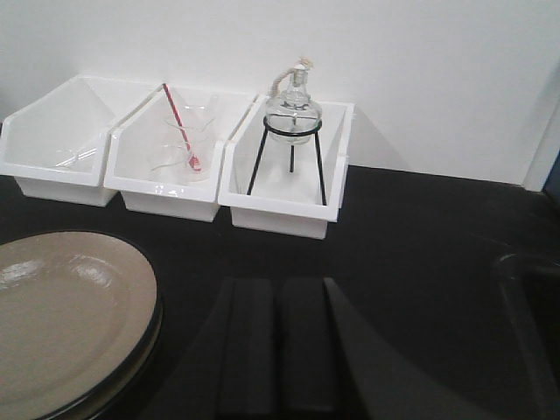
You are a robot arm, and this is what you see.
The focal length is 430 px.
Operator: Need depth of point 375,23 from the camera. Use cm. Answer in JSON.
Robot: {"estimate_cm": 62.1}
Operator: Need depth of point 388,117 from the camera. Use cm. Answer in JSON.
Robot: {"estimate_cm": 69.9}
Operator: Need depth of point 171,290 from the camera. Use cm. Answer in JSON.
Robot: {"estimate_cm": 50.6}
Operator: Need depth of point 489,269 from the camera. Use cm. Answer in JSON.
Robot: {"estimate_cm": 55.2}
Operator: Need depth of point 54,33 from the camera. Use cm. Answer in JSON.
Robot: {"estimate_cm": 72.4}
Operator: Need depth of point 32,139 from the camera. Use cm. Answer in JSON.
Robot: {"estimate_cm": 64.5}
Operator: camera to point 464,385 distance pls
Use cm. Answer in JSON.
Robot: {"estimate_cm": 41.9}
